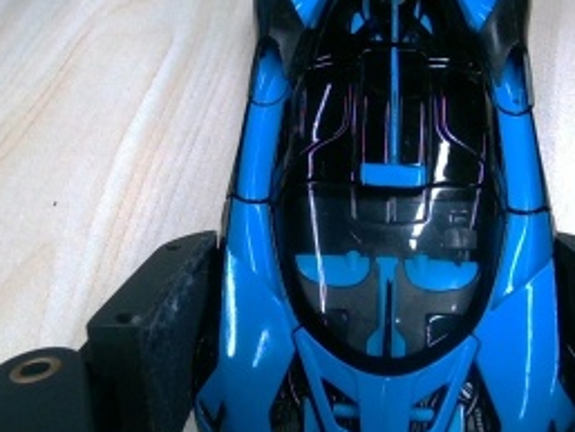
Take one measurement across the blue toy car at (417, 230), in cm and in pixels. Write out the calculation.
True size ≈ 5.5 cm
Opposite edges: (224, 230), (553, 230)
Apparent size = 553 − 224 = 329 px
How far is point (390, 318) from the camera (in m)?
0.076
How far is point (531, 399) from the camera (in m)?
0.072
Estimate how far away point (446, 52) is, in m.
0.089
